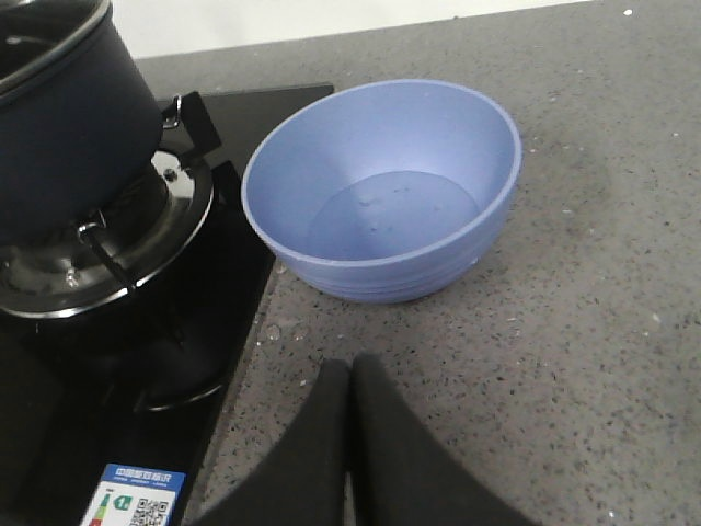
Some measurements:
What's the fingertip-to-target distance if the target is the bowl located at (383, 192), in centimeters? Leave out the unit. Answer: 25.2
